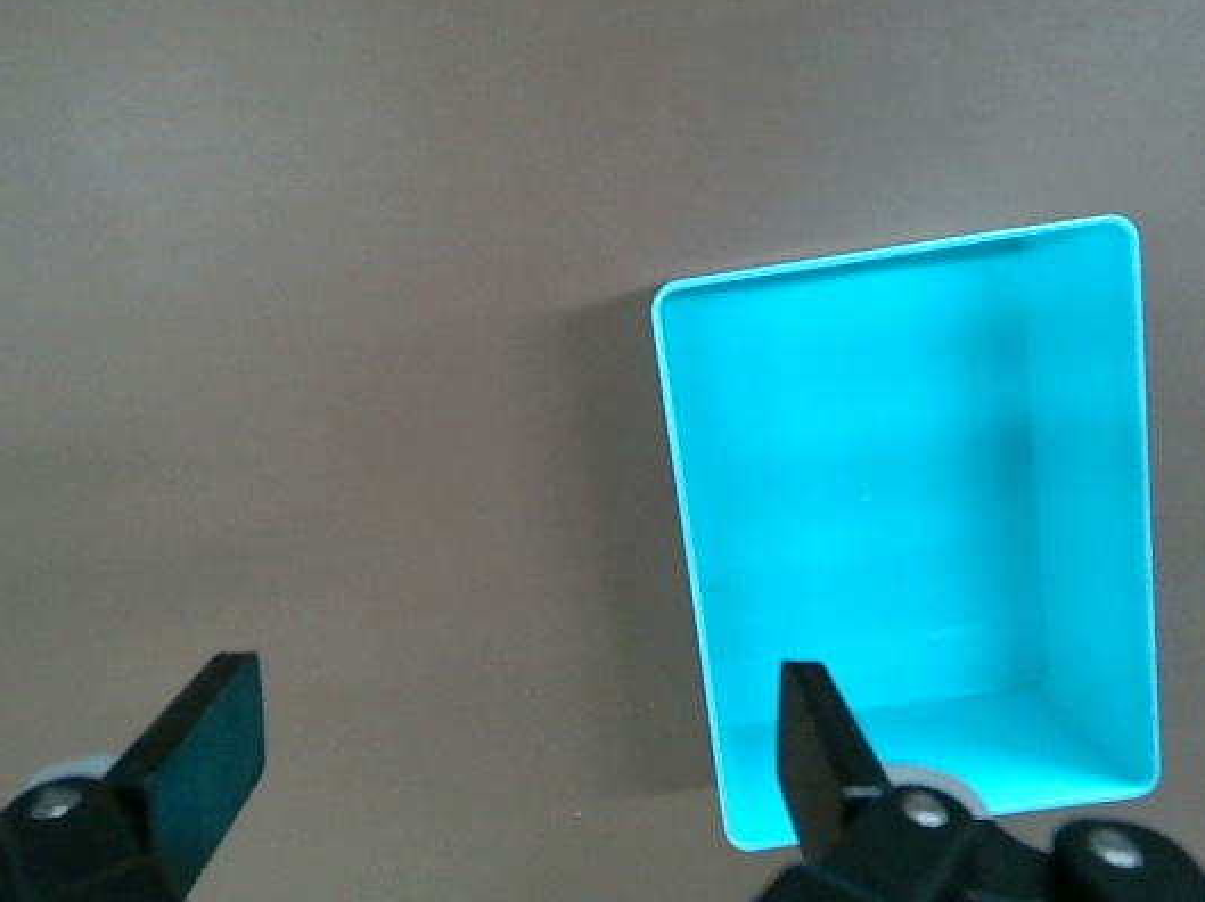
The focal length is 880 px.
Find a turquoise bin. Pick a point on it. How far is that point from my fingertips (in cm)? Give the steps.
Where the fingertips would meet: pixel (528, 679), depth ≈ 16.4 cm
Turquoise bin: pixel (907, 424), depth ≈ 54.6 cm
Ahead = object depth − fingertip depth = 54.6 − 16.4 = 38.2 cm
Right of the fingertips ≈ 21.0 cm
Down from the fingertips ≈ -1.9 cm
Distance = √(ahead² + right² + down²) = √(38.2² + 21.0² + (-1.9)²) = 43.6 cm
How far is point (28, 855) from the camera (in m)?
0.10
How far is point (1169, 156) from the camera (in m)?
0.52
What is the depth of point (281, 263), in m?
0.53
